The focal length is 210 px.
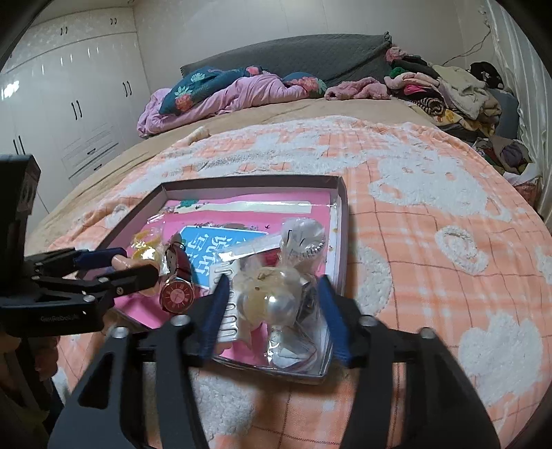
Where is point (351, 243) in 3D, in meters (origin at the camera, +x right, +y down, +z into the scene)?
(0.080, 0.017, 0.209)

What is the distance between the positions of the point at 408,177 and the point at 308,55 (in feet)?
6.037

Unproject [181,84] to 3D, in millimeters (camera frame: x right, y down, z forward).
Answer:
(-683, -1047, 1187)

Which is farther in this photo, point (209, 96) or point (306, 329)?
point (209, 96)

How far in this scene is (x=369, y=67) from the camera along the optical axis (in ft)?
4.292

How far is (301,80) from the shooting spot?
1.192 meters

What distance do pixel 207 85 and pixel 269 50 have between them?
32.28 inches

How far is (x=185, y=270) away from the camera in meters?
0.185

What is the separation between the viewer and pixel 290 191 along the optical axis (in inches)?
11.15

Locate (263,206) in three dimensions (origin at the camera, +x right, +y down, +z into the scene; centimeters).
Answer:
(-1.5, -2.8, 28.7)

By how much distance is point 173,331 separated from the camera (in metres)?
0.066

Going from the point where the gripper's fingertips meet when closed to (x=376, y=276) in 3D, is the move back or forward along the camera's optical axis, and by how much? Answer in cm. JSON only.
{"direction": "forward", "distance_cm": 4.0}

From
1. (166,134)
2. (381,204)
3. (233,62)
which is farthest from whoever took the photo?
(233,62)

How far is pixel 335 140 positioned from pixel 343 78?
1.519 m

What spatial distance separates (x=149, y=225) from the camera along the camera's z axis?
0.297m

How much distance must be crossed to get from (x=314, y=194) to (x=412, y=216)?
132 millimetres

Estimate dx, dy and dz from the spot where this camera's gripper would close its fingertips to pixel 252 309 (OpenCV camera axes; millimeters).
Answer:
(-14, 13, -8)

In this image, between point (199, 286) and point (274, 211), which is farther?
point (274, 211)

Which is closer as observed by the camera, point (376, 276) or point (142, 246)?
point (376, 276)

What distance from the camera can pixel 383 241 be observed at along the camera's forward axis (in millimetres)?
199

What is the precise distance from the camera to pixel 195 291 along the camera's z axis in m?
0.192

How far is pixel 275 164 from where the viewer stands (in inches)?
15.35

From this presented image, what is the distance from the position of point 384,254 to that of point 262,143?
0.440 m

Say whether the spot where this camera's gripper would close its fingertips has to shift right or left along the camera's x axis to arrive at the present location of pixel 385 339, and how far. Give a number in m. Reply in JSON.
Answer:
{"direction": "right", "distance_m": 0.039}

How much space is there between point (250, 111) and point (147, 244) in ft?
3.804

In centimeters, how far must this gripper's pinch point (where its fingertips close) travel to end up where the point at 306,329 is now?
3.6

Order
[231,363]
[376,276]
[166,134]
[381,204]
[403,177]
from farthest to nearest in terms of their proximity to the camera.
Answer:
[166,134] → [403,177] → [381,204] → [376,276] → [231,363]
